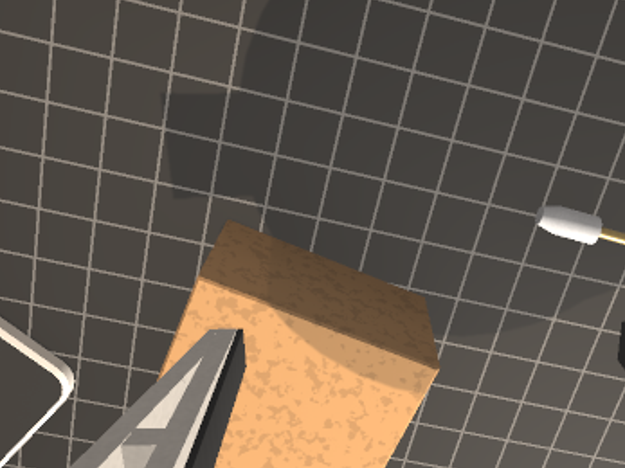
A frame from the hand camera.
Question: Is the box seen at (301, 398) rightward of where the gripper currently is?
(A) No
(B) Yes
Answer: (A)

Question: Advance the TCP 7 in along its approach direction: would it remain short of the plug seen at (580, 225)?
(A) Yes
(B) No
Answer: (B)

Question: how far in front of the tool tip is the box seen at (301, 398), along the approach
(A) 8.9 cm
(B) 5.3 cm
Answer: (A)

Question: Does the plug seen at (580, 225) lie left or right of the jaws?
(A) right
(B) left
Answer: (A)

